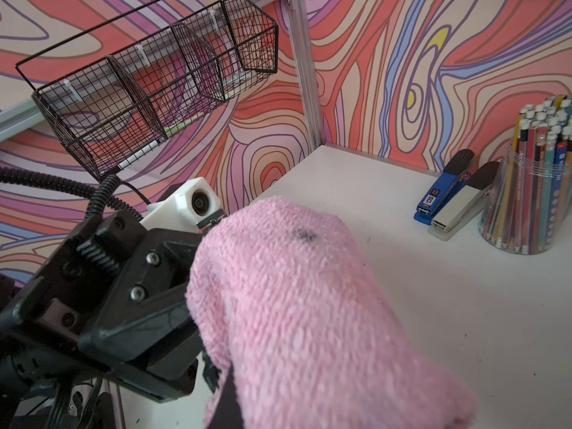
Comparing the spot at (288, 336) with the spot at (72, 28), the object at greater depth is the spot at (72, 28).
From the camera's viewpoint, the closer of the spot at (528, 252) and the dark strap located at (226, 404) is the dark strap located at (226, 404).
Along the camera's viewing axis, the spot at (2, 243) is 389 millimeters out.
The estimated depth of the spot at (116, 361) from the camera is 107 millimeters.
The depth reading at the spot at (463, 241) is 431 millimeters.
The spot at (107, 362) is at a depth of 107 millimeters.
